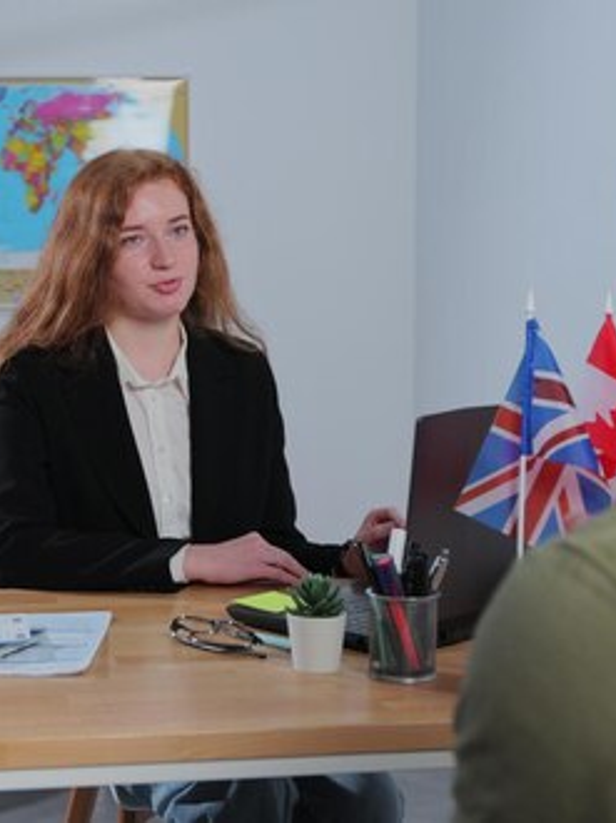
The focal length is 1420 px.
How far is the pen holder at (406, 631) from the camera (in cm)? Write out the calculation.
Edges: (402, 596), (402, 683)
Physical size parallel to the image plane ≈ 9.6 cm
Apparent size = 683 − 596 = 87 px
Distance from the camera = focal length × physical size ÷ apparent size = 1420 × 9.6 ÷ 87 = 156.7 cm
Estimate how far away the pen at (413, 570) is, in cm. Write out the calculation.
Edges: (416, 545), (414, 596)
Physical size parallel to the image plane ≈ 5.7 cm
Apparent size = √((416 − 414)² + (596 − 545)²) = 51 px
Distance from the camera = focal length × physical size ÷ apparent size = 1420 × 5.7 ÷ 51 = 158.7 cm
